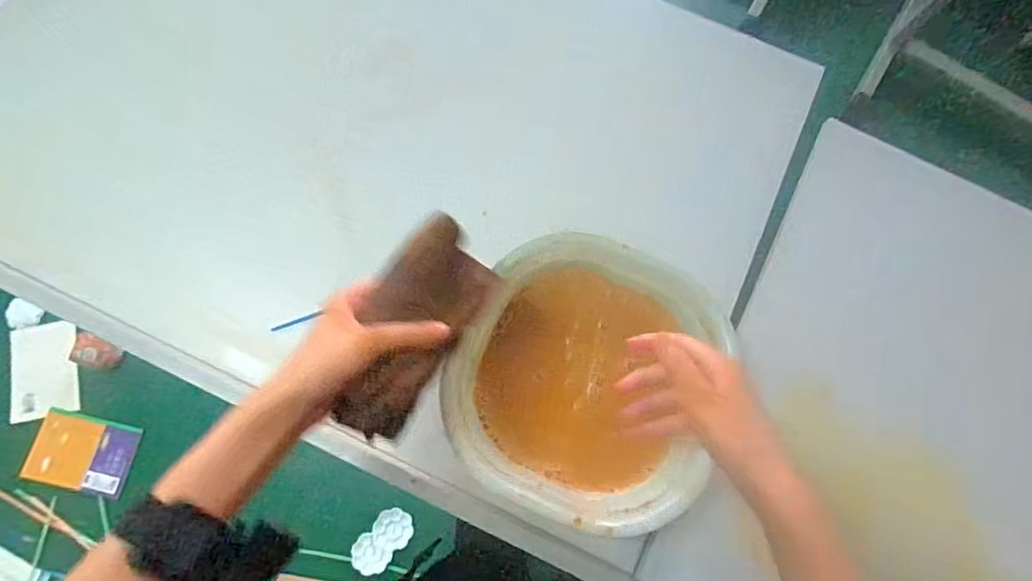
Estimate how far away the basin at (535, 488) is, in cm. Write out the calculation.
Endpoints: (448, 357), (710, 477)
Actual size ≈ 26.0 cm
Apparent size = √((710 - 448)² + (477 - 357)²) = 288 px
Focal length ≈ 560 px
Depth = focal length · actual size / apparent size = 560 · 26.0 / 288 = 50.6 cm
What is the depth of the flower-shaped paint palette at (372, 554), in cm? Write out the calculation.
Endpoints: (368, 532), (368, 576)
Actual size ≈ 9.4 cm
Apparent size = 576 - 532 = 44 px
Depth = focal length · actual size / apparent size = 560 · 9.4 / 44 = 119.6 cm
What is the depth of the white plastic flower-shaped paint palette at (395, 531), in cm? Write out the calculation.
Endpoints: (394, 507), (394, 550)
Actual size ≈ 9.3 cm
Apparent size = 550 - 507 = 43 px
Depth = focal length · actual size / apparent size = 560 · 9.3 / 43 = 121.1 cm
